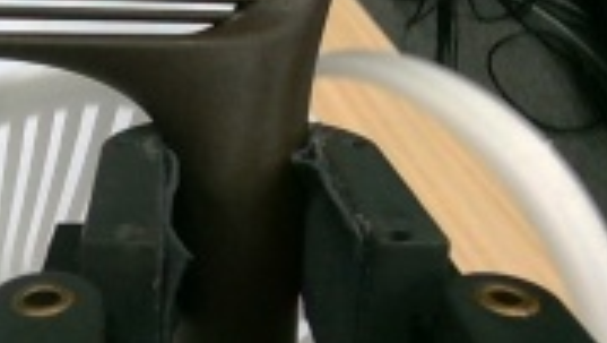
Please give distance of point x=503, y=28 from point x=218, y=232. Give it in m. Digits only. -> 1.695
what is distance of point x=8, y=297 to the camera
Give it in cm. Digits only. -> 6.4
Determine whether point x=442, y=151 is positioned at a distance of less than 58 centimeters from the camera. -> Yes.
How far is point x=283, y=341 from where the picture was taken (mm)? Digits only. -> 96
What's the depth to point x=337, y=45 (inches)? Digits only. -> 14.4
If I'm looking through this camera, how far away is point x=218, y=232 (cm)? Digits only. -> 9.1
